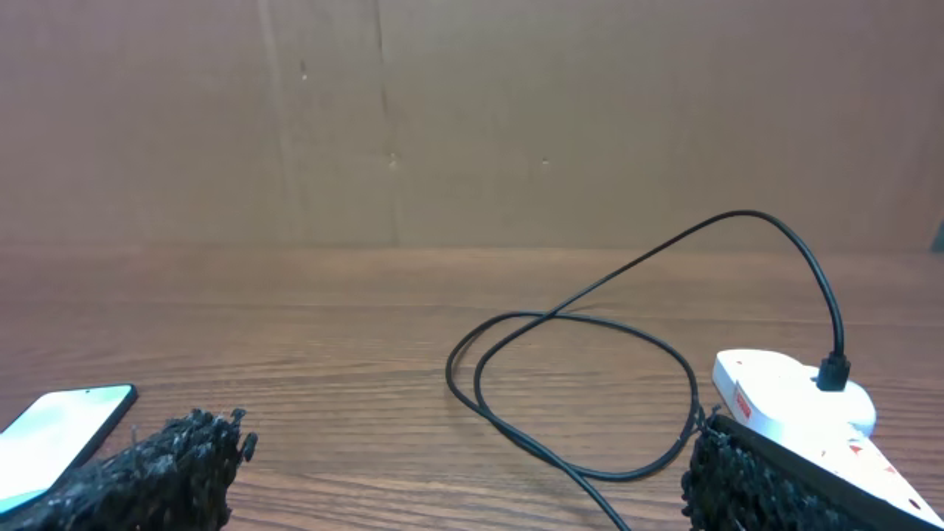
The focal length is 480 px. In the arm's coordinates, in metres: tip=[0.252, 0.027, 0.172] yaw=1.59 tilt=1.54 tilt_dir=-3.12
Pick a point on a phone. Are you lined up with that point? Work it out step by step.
Phone: at (56, 432)
Going straight down, the gripper lands: below the picture
Error right in the picture ≈ -0.296 m
Error up in the picture ≈ 0.176 m
Picture right, in the arm's axes = (cos(yaw), sin(yaw)) = (cos(1.59), sin(1.59)) = (-0.019, 1.000)
Picture up, in the arm's axes = (-sin(yaw), cos(yaw)) = (-1.000, -0.019)
Move = error right × picture right + error up × picture up = -0.296 × (-0.019, 1.000) + 0.176 × (-1.000, -0.019) = (-0.170, -0.299) m
New position = tip + move = (0.252, 0.027) + (-0.170, -0.299) = (0.082, -0.272) m
Length of the move = √((-0.170)² + (-0.299)²) = 0.344 m
Lined up (within 0.02 m)? 0.344 ≥ 0.02, so no
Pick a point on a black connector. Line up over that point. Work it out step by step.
Black connector: at (834, 368)
Going straight down, the gripper lands: below the picture
Error right in the picture ≈ 0.226 m
Error up in the picture ≈ 0.171 m
Picture right, in the arm's axes = (cos(yaw), sin(yaw)) = (cos(1.59), sin(1.59)) = (-0.019, 1.000)
Picture up, in the arm's axes = (-sin(yaw), cos(yaw)) = (-1.000, -0.019)
Move = error right × picture right + error up × picture up = 0.226 × (-0.019, 1.000) + 0.171 × (-1.000, -0.019) = (-0.175, 0.223) m
New position = tip + move = (0.252, 0.027) + (-0.175, 0.223) = (0.077, 0.250) m
Length of the move = √((-0.175)² + 0.223²) = 0.283 m
Lined up before moving (within 0.02 m)? 0.283 ≥ 0.02, so no
